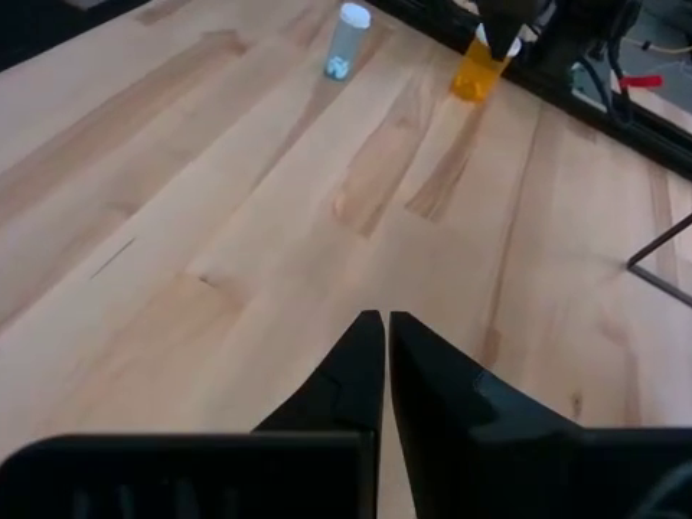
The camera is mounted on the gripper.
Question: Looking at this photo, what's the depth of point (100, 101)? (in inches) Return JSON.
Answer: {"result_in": 13.2}

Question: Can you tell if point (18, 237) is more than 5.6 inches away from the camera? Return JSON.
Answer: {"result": true}

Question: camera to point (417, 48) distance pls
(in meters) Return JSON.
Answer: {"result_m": 0.531}

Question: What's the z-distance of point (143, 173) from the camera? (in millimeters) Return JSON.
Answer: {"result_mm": 309}

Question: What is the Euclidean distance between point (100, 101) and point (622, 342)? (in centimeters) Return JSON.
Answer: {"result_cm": 42.3}

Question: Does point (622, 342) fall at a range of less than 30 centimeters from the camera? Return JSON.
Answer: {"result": false}

